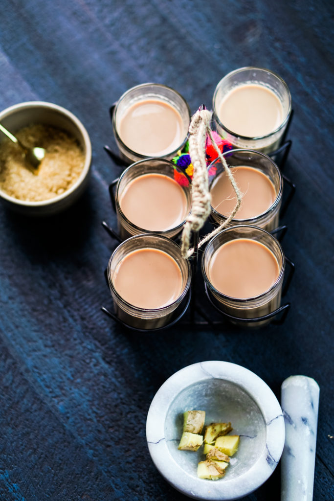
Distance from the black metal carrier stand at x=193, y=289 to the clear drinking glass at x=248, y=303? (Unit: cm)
Around 5.9 centimetres.

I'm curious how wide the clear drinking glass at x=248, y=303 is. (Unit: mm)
Around 59 millimetres.

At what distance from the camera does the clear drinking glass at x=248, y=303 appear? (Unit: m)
Around 0.568 metres.

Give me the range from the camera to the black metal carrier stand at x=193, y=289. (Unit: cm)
Around 61.2 centimetres.

